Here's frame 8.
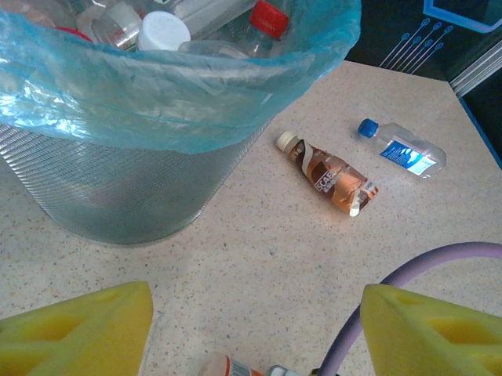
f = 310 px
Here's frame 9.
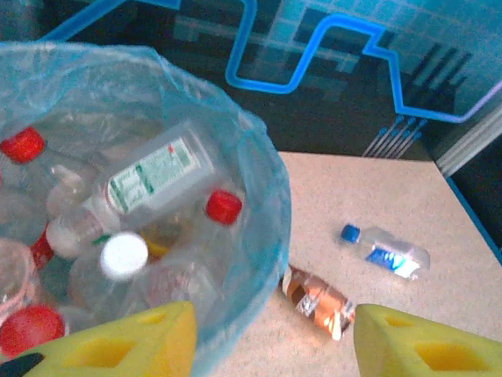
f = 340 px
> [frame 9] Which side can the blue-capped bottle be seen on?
right
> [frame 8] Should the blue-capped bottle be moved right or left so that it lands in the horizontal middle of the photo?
left
